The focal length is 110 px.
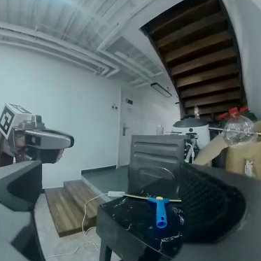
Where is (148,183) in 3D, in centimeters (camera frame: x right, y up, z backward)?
(17.2, -47.3, -93.6)

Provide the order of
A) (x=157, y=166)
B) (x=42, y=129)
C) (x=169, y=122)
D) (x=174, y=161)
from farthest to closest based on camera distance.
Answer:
1. (x=169, y=122)
2. (x=157, y=166)
3. (x=174, y=161)
4. (x=42, y=129)

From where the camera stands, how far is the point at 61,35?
3.921 ft

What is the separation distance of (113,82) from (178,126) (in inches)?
76.15

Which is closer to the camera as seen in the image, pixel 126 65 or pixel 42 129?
pixel 42 129

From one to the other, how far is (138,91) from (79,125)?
228.5 centimetres

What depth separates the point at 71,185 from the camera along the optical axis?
160.8 centimetres

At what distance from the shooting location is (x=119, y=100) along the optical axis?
2.727m

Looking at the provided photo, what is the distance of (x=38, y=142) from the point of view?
168 millimetres

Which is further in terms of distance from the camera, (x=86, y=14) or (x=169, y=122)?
(x=169, y=122)

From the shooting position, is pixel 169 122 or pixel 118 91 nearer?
pixel 118 91

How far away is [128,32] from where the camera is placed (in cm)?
123.8

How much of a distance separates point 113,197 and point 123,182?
51.1 cm

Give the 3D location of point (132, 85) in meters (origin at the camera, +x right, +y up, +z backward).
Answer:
(0.104, 1.411, -3.144)

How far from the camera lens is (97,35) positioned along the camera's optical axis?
1394 millimetres

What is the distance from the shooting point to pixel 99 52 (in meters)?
1.761

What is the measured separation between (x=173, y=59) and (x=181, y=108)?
1278mm

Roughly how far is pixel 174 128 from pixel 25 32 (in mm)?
2776

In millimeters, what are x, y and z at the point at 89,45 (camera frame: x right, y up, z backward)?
(-766, 1725, -1598)

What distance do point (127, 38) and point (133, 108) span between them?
2016mm

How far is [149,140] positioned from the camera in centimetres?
97.1

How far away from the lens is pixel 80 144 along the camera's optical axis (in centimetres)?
192.2

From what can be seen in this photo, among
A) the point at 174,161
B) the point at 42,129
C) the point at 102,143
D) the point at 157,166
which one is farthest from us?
the point at 102,143
